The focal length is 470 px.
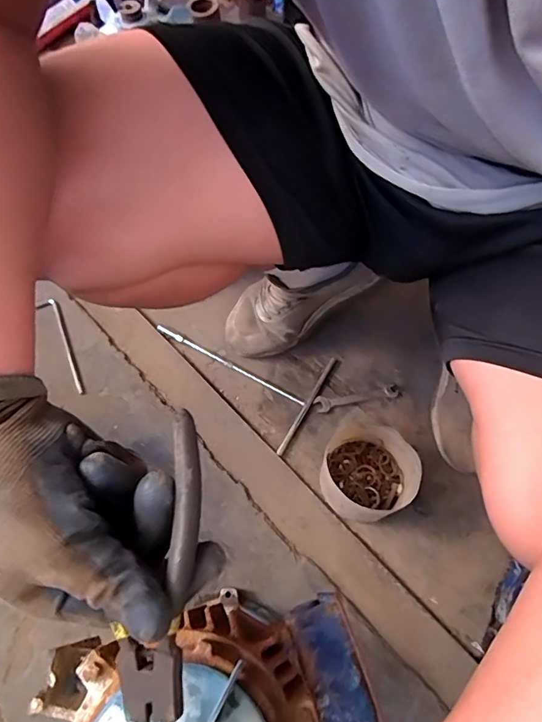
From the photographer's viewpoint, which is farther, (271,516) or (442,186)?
(271,516)

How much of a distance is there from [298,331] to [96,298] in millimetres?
395

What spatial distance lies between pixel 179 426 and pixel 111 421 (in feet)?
1.769

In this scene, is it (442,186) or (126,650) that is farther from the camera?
(442,186)

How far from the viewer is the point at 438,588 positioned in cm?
63.8

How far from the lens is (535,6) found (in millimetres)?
183

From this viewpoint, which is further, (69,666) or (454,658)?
(454,658)

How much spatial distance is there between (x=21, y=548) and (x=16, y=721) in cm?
54.9

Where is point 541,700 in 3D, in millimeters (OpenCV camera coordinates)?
(100, 126, 171)

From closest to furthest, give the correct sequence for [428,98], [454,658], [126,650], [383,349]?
[126,650]
[428,98]
[454,658]
[383,349]

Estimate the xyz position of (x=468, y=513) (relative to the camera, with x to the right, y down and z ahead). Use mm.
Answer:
(286, 221, 681)

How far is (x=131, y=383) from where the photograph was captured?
0.747m

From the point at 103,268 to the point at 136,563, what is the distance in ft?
0.788

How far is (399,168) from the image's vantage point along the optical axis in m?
0.384

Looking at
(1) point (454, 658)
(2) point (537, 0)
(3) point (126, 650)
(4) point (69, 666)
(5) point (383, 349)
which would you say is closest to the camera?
(2) point (537, 0)

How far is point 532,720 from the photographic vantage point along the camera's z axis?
0.552ft

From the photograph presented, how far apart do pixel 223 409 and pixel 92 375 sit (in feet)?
0.718

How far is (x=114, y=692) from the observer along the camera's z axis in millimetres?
267

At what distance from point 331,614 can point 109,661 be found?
0.174 m

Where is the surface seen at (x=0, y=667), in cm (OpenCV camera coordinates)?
(-34.3, 38.8, 57.1)

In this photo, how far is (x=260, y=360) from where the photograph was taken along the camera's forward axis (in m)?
0.775

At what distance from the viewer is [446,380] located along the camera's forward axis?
28.14 inches

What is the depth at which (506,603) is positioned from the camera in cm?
60.9
